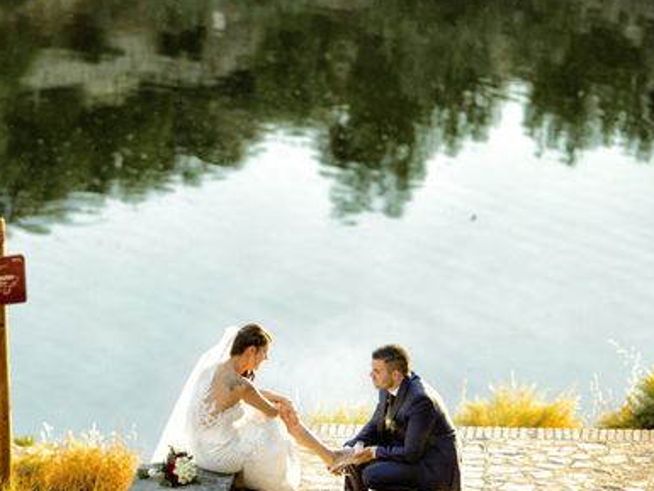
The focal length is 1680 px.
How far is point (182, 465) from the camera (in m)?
11.69
